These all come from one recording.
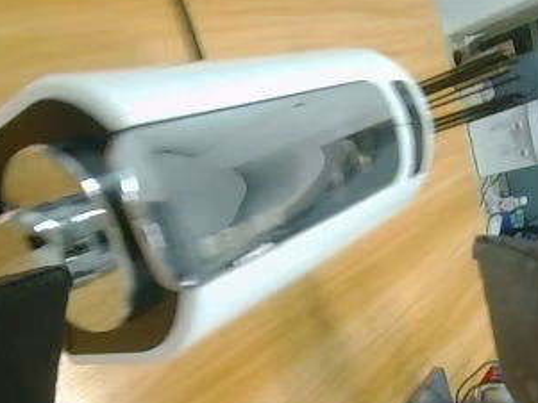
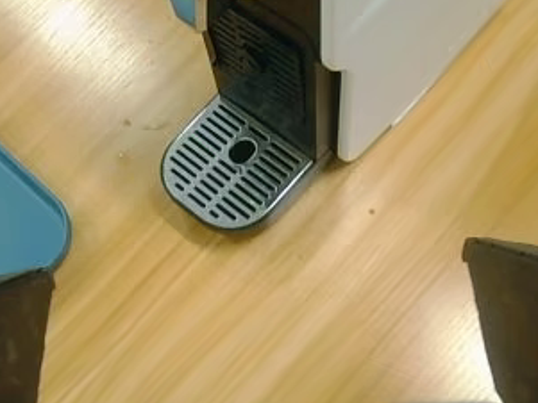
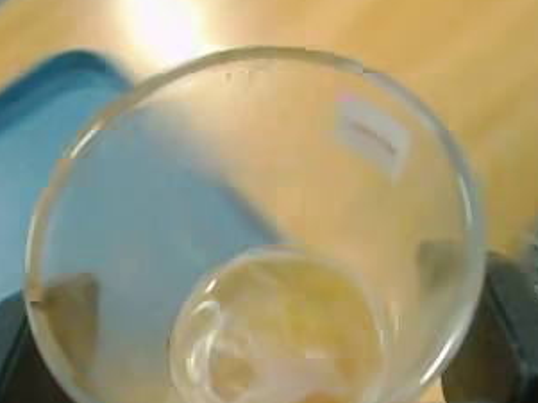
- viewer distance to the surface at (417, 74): 29.0 centimetres
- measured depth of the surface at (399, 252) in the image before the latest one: 33.9 centimetres
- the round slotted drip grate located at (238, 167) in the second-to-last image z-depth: 35.0 centimetres
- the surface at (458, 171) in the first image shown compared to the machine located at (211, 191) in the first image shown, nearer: The machine located at (211, 191) in the first image shown
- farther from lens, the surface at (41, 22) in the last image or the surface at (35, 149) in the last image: The surface at (41, 22) in the last image
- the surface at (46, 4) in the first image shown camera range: 39.6 centimetres
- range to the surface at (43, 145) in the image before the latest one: 40.1 centimetres
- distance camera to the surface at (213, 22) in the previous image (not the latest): 30.2 centimetres
